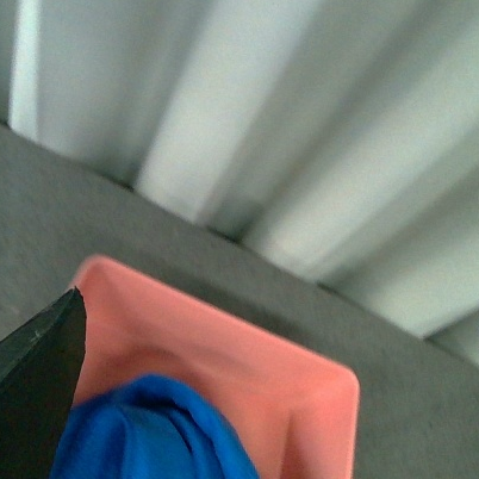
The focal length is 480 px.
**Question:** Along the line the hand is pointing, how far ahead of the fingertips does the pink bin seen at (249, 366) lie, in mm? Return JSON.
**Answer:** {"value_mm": 226}

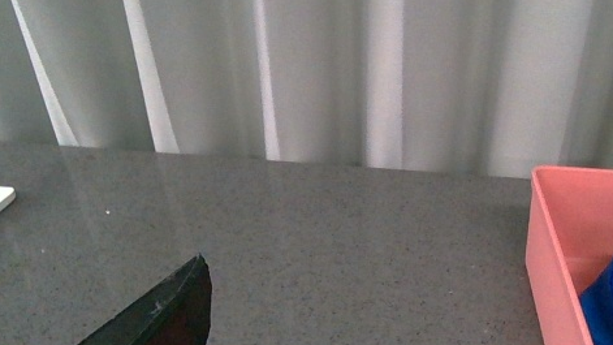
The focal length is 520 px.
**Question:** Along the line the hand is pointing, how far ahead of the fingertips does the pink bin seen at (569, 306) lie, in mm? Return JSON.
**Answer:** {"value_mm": 176}

